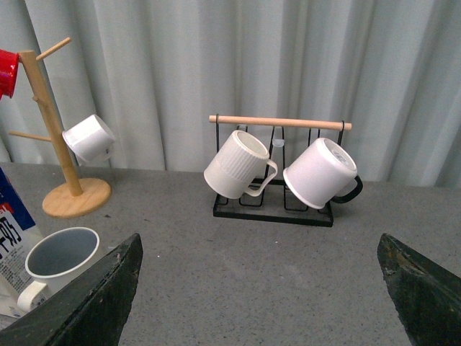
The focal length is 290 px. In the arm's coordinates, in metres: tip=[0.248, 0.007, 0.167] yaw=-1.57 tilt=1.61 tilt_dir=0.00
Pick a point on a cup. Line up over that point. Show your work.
Cup: at (242, 158)
Where the gripper would land: below the picture
Offset right in the picture ≈ 0.006 m
Offset up in the picture ≈ 0.347 m
Picture right, in the arm's axes = (cos(yaw), sin(yaw)) = (cos(-1.57), sin(-1.57)) = (0.001, -1.000)
Picture up, in the arm's axes = (-sin(yaw), cos(yaw)) = (1.000, 0.001)
Move = offset right * picture right + offset up * picture up = 0.006 * (0.001, -1.000) + 0.347 * (1.000, 0.001) = (0.347, -0.006) m
Target = tip + move = (0.248, 0.007) + (0.347, -0.006) = (0.595, 0.001) m
Length of the move = sqrt(0.347^2 + (-0.006)^2) = 0.347 m
Lined up to begin with (within 0.02 m)? 0.347 >= 0.02, so no
